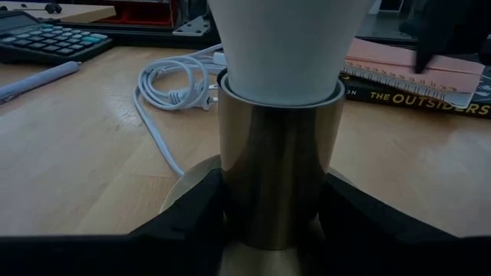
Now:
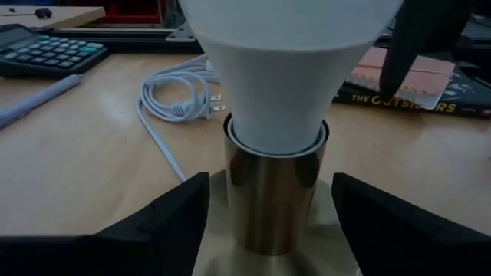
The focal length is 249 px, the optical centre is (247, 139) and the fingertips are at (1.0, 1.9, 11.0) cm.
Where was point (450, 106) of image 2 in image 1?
[484, 107]
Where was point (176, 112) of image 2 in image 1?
[171, 99]
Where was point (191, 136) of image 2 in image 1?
[186, 126]
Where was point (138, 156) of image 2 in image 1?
[129, 144]
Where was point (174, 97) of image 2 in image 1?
[174, 87]
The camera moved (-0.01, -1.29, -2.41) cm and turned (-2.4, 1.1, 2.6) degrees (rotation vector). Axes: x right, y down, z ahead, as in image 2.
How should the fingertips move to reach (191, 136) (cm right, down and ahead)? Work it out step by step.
Match in image 1: (186, 126)
Lens distortion: small
Corrected for the turn = (186, 126) rotated by (2.4, -1.1, -2.6) degrees = (180, 118)
Disparity in y = 118 - 136 = -18 px
Pixels from centre = 118 - 139 = -21 px
Depth = (focal length * move down - pixels from centre * move ahead) / disparity = (249 * (-1.29) - (-21) * (-2.41)) / (-18) = (-321.21 - 50.61) / (-18) = -371.82 / (-18) = 20.7 cm
Right of the camera = (x - centre x) * depth / focal length = (191 - 247) * 20.7 / 249 = -4.7 cm
Down from the camera = (y - centre y) * depth / focal length = (136 - 139) * 20.7 / 249 = -0.2 cm
Offset = (right, down, depth) - fingertips = (-4.7, -0.2, 20.7) - (1.0, 1.9, 11.0) = (-5.7, -2.1, 9.7) cm
Between the fingers? no
